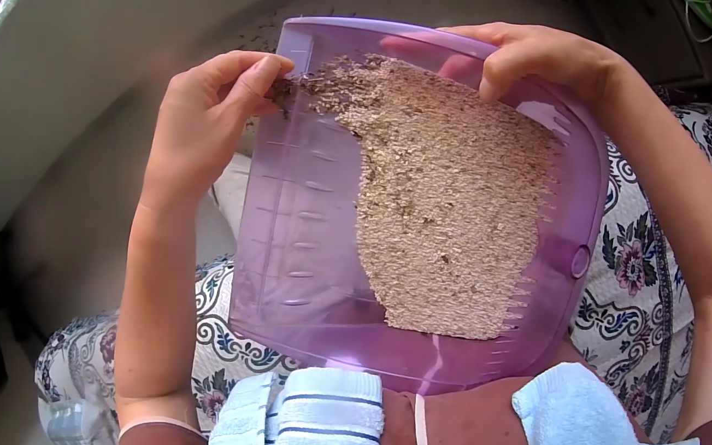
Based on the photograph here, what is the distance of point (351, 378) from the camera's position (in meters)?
0.184

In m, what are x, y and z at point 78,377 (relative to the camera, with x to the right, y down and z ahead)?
(-0.669, 0.356, 0.543)

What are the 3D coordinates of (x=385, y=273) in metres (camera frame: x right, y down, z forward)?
(0.024, 0.041, 0.268)

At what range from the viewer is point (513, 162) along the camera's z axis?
0.765 ft

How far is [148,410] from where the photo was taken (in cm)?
21.0

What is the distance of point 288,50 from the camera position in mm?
236

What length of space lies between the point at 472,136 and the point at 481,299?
128mm

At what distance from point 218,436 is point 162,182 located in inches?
6.79

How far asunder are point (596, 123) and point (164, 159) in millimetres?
290

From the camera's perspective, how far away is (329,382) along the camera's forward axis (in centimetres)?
18.0

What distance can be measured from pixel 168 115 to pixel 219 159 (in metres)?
0.043

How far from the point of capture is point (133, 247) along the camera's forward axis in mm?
189

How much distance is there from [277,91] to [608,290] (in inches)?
21.57

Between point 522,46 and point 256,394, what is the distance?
28.7 centimetres

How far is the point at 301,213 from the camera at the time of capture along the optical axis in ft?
0.835

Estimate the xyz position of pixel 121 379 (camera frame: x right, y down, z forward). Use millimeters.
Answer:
(-201, 130, 214)

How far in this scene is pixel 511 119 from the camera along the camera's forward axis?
230 mm

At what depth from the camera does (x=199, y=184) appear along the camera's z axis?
0.620 ft
